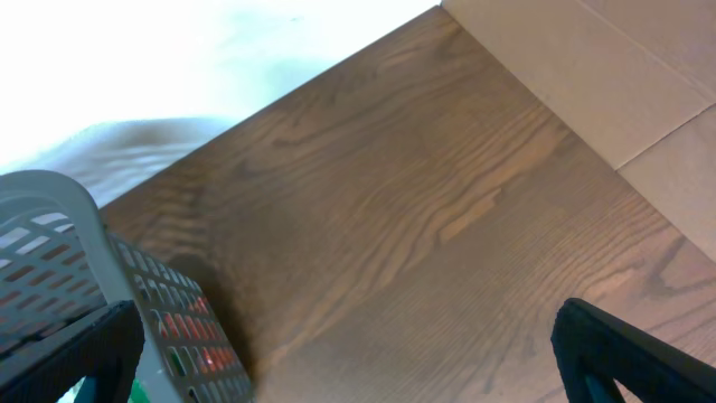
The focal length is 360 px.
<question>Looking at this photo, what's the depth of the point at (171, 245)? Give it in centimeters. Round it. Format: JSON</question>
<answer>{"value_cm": 55}</answer>
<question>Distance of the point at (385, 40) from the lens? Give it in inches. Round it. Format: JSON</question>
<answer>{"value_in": 25}</answer>
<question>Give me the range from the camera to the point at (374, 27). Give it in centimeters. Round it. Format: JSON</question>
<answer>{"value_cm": 62}</answer>
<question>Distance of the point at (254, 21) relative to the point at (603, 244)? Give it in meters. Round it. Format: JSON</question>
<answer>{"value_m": 0.56}</answer>
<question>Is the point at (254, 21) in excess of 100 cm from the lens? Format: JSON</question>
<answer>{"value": false}</answer>
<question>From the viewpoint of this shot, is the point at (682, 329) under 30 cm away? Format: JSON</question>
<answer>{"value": false}</answer>
